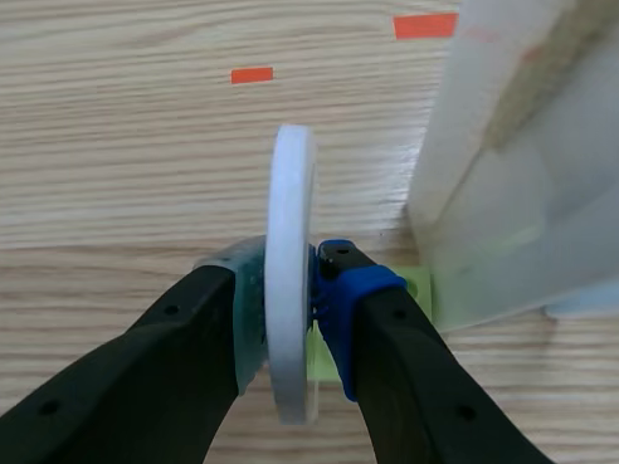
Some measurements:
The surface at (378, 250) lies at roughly 0.17 meters from the camera.
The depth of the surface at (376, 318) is 0.09 meters.
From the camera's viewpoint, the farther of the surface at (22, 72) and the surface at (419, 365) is the surface at (22, 72).
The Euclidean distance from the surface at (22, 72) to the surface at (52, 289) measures 0.09 meters.
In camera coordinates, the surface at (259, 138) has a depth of 0.18 meters.
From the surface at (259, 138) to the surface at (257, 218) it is 0.03 meters.
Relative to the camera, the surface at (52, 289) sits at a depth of 0.17 meters.
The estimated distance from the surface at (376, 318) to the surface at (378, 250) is 0.08 meters.
